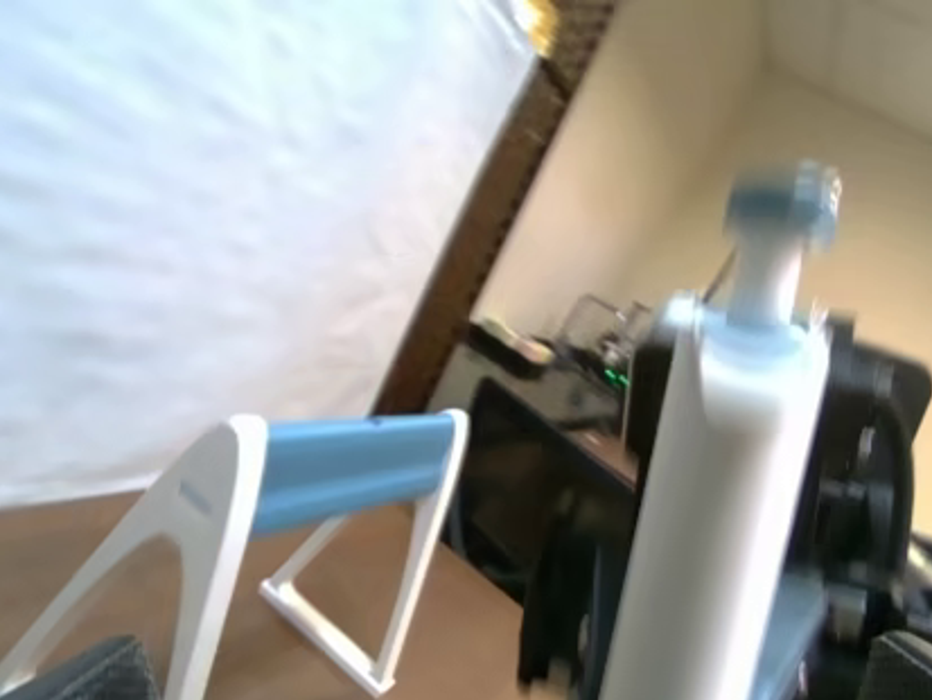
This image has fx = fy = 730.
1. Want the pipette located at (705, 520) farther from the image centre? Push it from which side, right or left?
left
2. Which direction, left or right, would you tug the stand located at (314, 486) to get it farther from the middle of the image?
left
